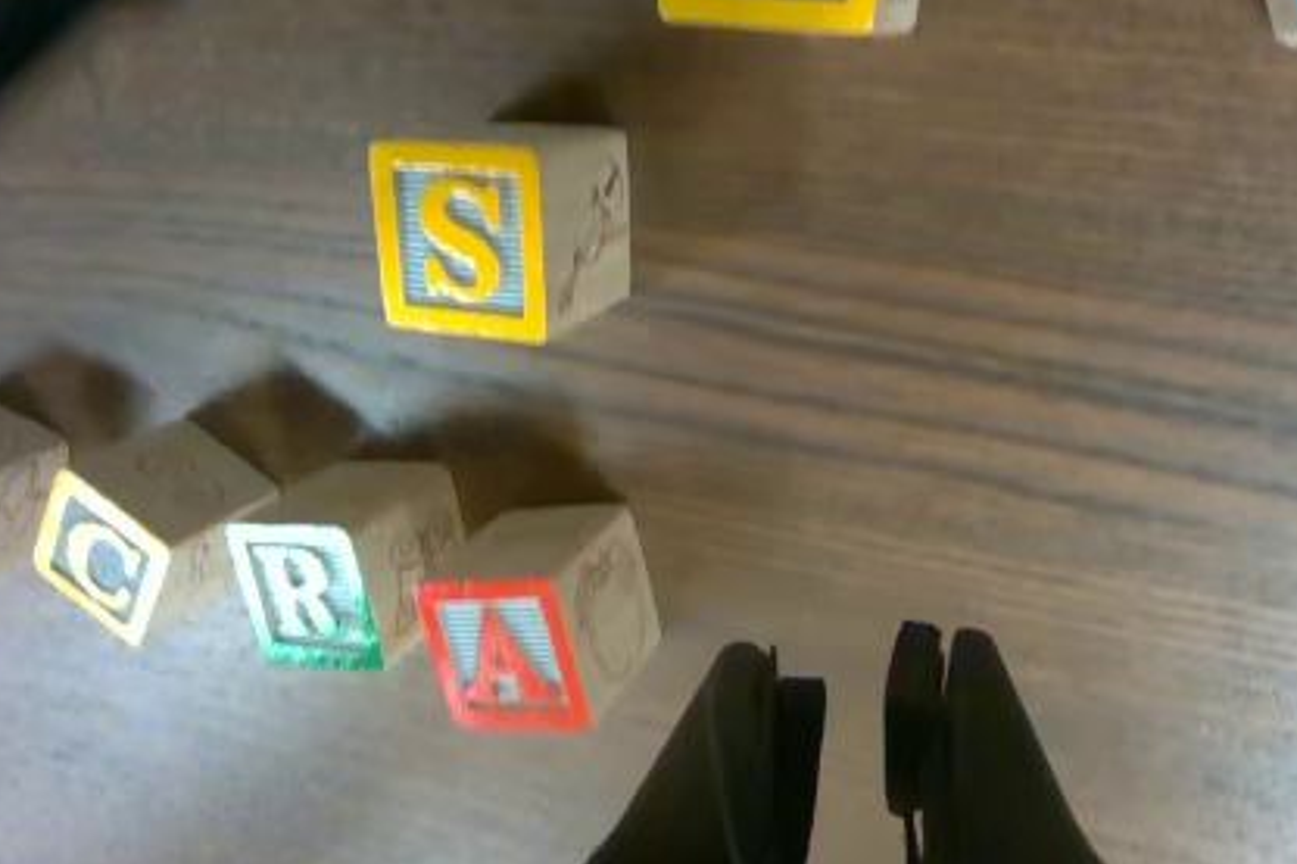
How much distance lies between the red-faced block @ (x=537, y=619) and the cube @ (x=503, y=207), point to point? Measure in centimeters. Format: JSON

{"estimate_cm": 7.1}

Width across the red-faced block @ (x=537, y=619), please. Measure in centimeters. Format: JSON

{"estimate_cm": 4.0}

